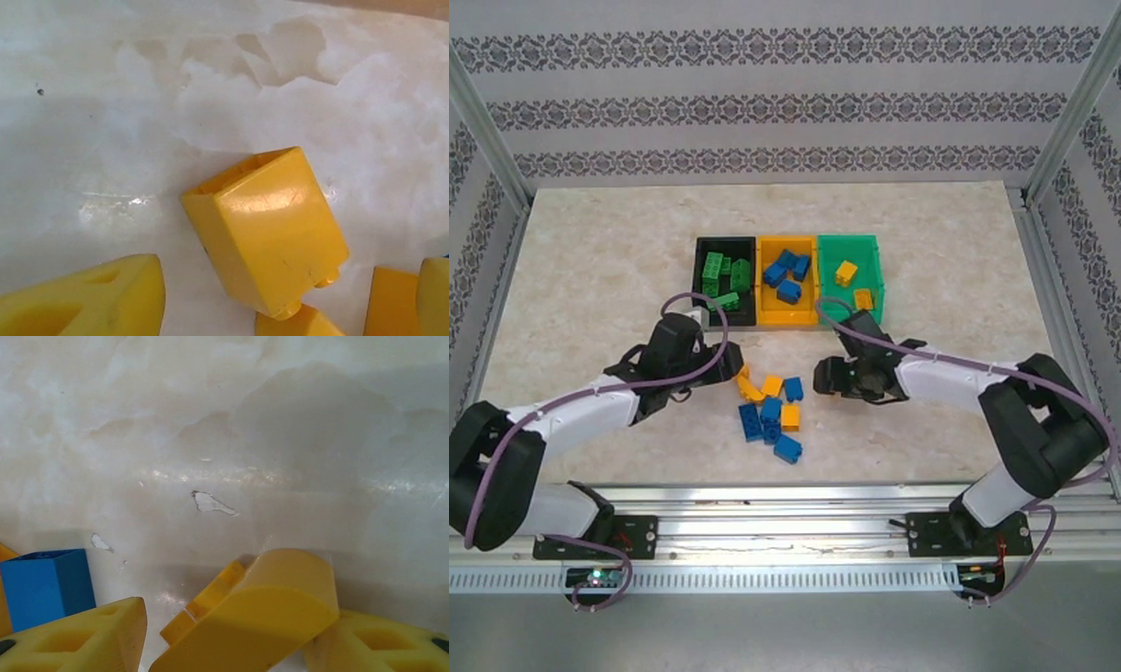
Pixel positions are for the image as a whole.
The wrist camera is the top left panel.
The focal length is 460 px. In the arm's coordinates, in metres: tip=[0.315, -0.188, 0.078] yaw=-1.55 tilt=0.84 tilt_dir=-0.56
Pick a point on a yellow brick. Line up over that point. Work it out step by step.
Yellow brick: pixel (266, 229)
Going straight down, the gripper lands at: (186, 255)
Error right in the picture ≈ 0.011 m
Error up in the picture ≈ 0.010 m
Picture right, in the arm's axes = (cos(yaw), sin(yaw)) = (cos(-1.55), sin(-1.55)) = (0.021, -1.000)
Picture up, in the arm's axes = (-sin(yaw), cos(yaw)) = (1.000, 0.021)
Move = error right × picture right + error up × picture up = 0.011 × (0.021, -1.000) + 0.010 × (1.000, 0.021) = (0.010, -0.011) m
New position = tip + move = (0.315, -0.188) + (0.010, -0.011) = (0.325, -0.199) m
Distance to move = √(0.010² + (-0.011)²) = 0.015 m
Lined up already (within 0.02 m)? 0.015 < 0.02, so yes
